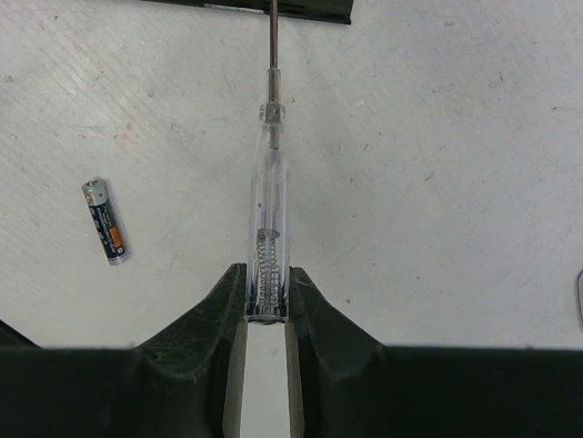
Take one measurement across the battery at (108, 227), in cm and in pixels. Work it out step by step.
Physical span: about 4.3 cm
Endpoints: (91, 180), (121, 262)
Span in pixels = sqrt((121 - 91)^2 + (262 - 180)^2) = 87 px
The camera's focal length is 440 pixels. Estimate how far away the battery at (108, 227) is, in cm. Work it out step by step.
Depth = focal length * physical span / span in pixels = 440 * 4.3 / 87 = 21.7 cm
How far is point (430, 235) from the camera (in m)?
0.235
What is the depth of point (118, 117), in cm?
19.8
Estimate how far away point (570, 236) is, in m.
0.243
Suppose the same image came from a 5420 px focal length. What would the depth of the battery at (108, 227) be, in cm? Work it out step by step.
Depth = focal length * physical span / span in pixels = 5420 * 4.3 / 87 = 267.9 cm
